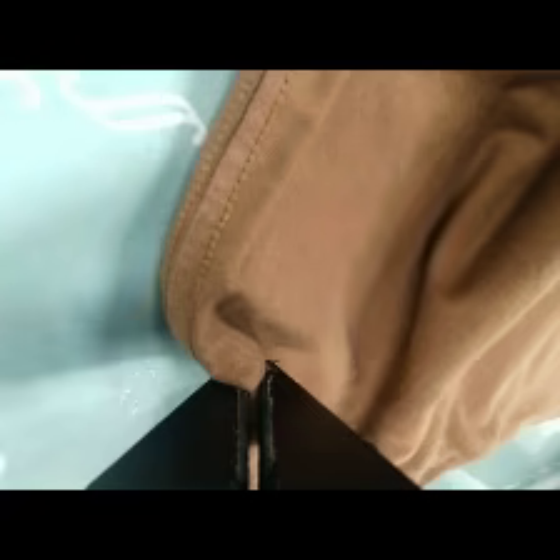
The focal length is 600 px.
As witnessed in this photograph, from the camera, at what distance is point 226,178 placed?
0.418 feet

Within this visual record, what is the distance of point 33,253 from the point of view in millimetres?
116

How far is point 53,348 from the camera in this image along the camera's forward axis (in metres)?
0.132

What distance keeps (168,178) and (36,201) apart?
26 millimetres

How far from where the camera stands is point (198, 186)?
0.127 meters

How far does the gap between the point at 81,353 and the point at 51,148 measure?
0.162ft

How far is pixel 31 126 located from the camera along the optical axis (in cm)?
10.3

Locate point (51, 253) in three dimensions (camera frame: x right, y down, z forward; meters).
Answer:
(-0.041, -0.007, 0.118)

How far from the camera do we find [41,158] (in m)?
0.107

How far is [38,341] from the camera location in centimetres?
12.8

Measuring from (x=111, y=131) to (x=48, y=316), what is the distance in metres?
0.042

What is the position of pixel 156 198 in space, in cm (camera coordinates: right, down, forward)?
(-2.1, -1.9, 12.3)

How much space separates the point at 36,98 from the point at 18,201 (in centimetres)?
1.9

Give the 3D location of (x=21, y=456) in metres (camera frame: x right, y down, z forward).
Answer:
(-0.058, 0.040, 0.145)

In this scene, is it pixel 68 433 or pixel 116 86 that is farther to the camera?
pixel 68 433

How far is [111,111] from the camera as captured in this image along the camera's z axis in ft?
0.357

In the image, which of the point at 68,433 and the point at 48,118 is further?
the point at 68,433

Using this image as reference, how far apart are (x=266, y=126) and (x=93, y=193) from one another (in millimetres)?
38

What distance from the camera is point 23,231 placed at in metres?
0.113
